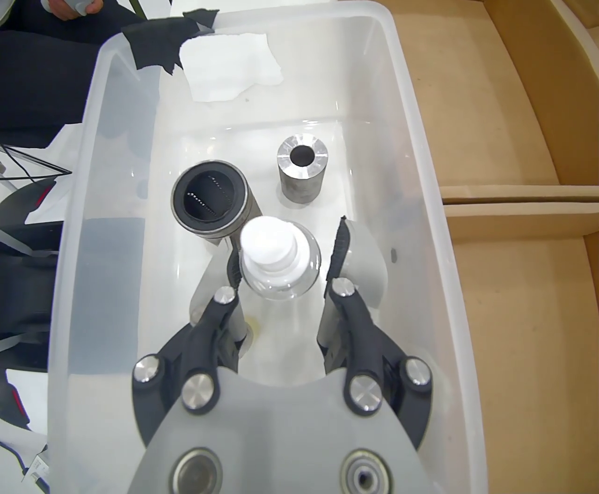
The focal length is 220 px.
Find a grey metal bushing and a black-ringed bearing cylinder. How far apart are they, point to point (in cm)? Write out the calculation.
Grey metal bushing: pixel (302, 166), depth ≈ 16.9 cm
Black-ringed bearing cylinder: pixel (210, 199), depth ≈ 16.8 cm
Offset across the image ≈ 7.3 cm
Depth offset = 16.9 - 16.8 = 0.1 cm
Total distance = √(offset across the image² + depth offset²) = √(7.3² + 0.1²) = 7.3 cm
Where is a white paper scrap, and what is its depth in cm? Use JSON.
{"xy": [229, 66], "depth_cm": 16.7}
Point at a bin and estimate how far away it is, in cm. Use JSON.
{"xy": [421, 154], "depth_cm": 11.0}
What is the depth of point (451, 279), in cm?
9.6
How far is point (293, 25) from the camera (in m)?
0.14
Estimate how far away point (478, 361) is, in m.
0.17
